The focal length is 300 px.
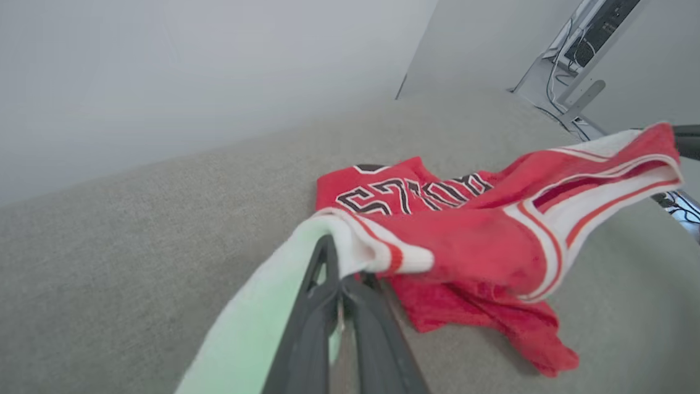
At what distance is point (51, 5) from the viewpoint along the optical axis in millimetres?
244

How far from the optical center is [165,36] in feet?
1.061

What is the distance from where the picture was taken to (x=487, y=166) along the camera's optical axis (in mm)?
450

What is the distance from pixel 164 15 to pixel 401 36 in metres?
0.391

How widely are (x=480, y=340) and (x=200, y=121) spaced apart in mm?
426

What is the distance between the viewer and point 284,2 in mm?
380

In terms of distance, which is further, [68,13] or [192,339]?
[68,13]

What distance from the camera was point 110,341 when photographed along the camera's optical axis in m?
0.182

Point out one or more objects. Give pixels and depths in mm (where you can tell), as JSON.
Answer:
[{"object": "grey cushion", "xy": [133, 231], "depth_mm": 238}, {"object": "garment", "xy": [471, 243]}]

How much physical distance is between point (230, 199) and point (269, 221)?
0.045m

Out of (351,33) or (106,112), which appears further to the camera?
(351,33)

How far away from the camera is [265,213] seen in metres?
0.283

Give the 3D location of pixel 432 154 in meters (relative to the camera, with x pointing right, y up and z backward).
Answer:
(0.115, 0.060, -0.436)

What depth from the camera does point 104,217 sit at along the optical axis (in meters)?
0.241

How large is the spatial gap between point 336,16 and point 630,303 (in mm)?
524

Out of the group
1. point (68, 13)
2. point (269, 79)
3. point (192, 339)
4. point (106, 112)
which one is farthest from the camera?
point (269, 79)

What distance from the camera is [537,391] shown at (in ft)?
0.794

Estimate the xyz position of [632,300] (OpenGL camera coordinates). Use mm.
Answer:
(331, -121, -357)
